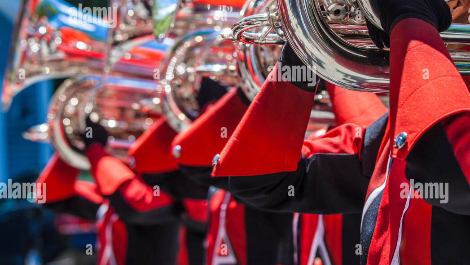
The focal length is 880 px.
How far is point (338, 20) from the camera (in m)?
1.266
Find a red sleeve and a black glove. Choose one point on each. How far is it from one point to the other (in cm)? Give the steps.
Red sleeve: pixel (463, 120), depth ≈ 108.2 cm
Black glove: pixel (405, 6), depth ≈ 116.0 cm
Offset in the image plane ≈ 16.0 cm
Depth offset = 116.0 - 108.2 = 7.8 cm
Total distance = √(offset in the image plane² + depth offset²) = √(16.0² + 7.8²) = 17.8 cm
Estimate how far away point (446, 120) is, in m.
1.089
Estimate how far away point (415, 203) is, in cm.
121.7
